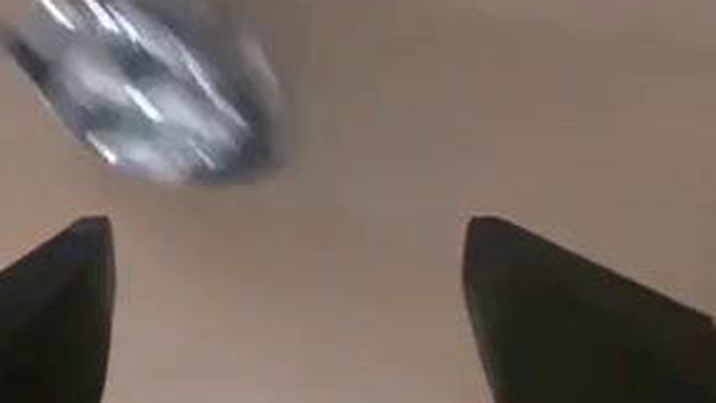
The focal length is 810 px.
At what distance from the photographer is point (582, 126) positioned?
6.80 inches

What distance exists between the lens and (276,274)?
7.46 inches

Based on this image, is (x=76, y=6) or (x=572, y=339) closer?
(x=572, y=339)

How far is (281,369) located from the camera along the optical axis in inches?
7.87

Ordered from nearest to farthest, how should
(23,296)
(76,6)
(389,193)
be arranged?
(23,296), (76,6), (389,193)

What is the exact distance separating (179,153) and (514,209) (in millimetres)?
72

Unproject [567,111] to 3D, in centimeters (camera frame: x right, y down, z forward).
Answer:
(4.1, -1.9, 17.1)

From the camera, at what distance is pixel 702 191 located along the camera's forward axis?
17.7 cm

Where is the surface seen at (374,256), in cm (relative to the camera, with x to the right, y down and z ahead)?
(0.3, 1.2, 18.7)

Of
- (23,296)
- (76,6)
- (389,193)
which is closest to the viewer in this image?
(23,296)

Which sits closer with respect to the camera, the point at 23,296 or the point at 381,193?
the point at 23,296

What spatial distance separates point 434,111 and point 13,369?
12.2cm

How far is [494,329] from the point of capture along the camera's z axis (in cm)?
10.0

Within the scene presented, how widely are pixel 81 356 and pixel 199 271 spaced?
10.8cm

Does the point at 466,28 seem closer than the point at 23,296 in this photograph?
No

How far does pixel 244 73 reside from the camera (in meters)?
0.163

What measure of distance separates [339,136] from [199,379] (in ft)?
0.239

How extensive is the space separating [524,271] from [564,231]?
0.094 meters

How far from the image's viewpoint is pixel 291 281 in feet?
0.623

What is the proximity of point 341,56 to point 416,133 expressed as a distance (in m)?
0.023

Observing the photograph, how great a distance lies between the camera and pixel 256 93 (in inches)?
6.50

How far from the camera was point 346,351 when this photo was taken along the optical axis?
19.7 cm

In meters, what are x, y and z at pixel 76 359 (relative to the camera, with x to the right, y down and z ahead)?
(-0.029, 0.016, 0.081)
